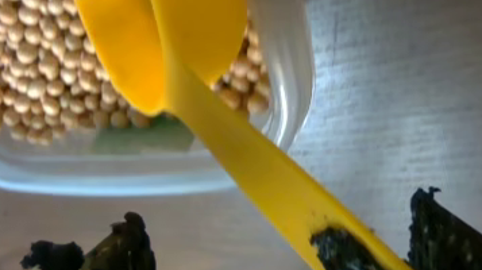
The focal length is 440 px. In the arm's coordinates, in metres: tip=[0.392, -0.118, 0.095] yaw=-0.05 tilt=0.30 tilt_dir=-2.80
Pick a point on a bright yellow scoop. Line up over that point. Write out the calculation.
Bright yellow scoop: at (138, 22)
Spot straight below the gripper: (335, 44)
Offset right in the picture ≈ -0.053 m
Offset up in the picture ≈ 0.027 m
Picture right, in the arm's axes = (cos(yaw), sin(yaw)) = (cos(-0.05), sin(-0.05)) = (0.999, -0.050)
Picture up, in the arm's axes = (-sin(yaw), cos(yaw)) = (0.050, 0.999)
Move = offset right · picture right + offset up · picture up = -0.053 · (0.999, -0.050) + 0.027 · (0.050, 0.999) = (-0.052, 0.030) m
Target = tip + move = (0.392, -0.118) + (-0.052, 0.030) = (0.340, -0.088) m
Distance to move = √((-0.052)² + 0.030²) = 0.060 m
Lined up to begin with (within 0.02 m)? 0.060 ≥ 0.02, so no
